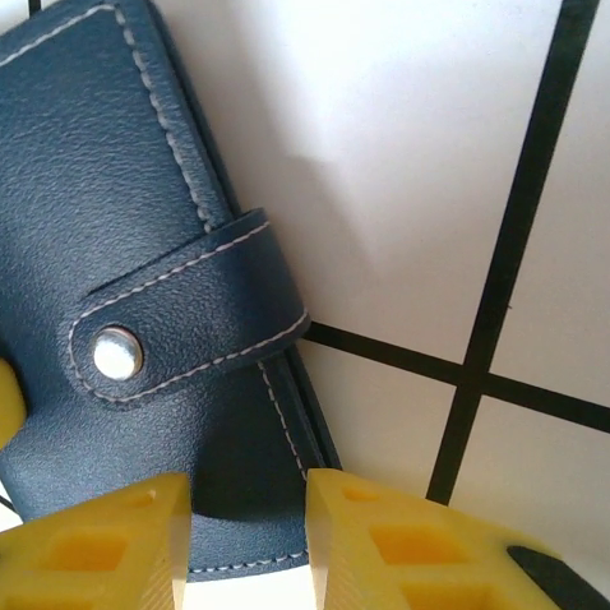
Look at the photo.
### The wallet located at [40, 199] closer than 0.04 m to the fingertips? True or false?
false

